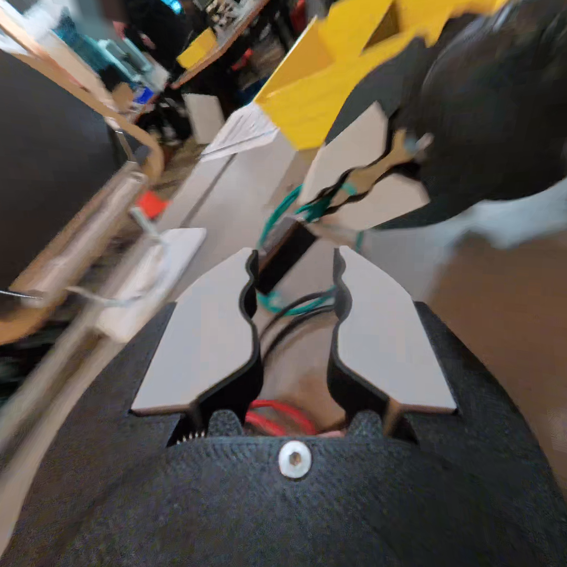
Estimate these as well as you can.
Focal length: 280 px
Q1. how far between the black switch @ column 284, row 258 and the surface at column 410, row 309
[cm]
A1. I get 11.2 cm.

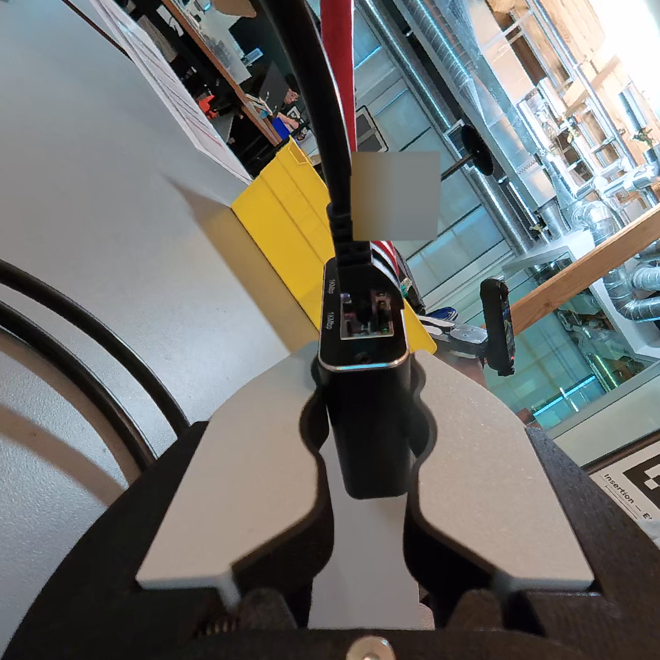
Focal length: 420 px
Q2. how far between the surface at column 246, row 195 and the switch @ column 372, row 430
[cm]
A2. I get 44.7 cm.

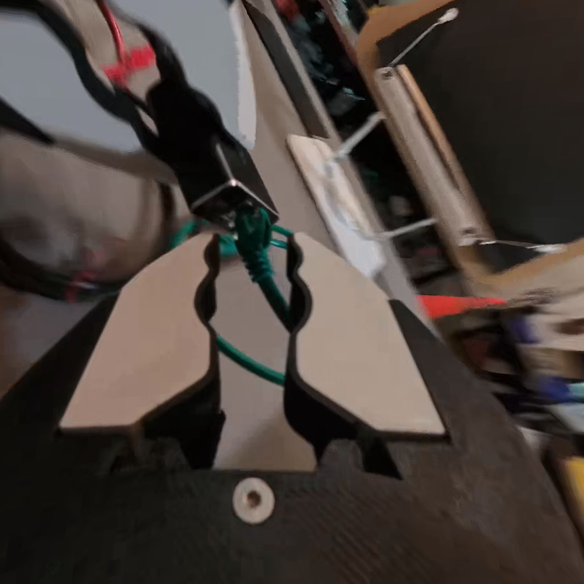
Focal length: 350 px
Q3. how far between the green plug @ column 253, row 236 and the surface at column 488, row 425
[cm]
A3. I get 8.7 cm.

